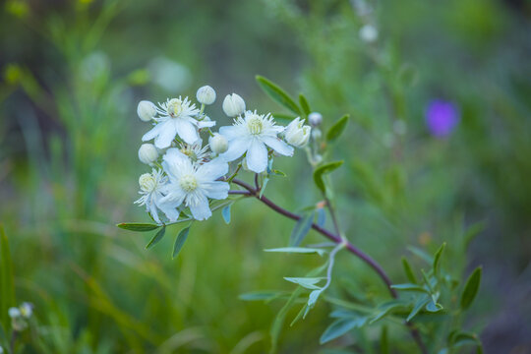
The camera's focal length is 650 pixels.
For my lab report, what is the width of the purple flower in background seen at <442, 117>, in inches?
0.7 in.
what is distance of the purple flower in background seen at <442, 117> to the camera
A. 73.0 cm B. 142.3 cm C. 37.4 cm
C.
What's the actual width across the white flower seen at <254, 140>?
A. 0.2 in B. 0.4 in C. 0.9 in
C.
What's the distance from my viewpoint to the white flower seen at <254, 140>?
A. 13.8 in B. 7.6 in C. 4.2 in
B.
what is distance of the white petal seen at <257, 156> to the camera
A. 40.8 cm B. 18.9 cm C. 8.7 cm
B.
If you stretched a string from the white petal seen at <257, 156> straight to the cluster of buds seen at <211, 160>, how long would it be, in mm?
13 mm.
